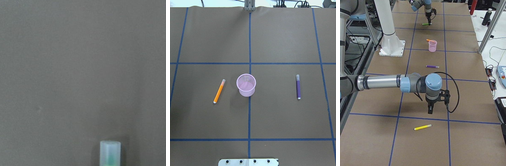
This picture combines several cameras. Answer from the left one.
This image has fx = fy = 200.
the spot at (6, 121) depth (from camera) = 167 mm
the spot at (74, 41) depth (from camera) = 167 mm
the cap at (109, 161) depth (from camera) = 145 mm
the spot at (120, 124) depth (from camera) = 158 mm
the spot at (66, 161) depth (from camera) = 160 mm
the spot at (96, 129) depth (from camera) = 160 mm
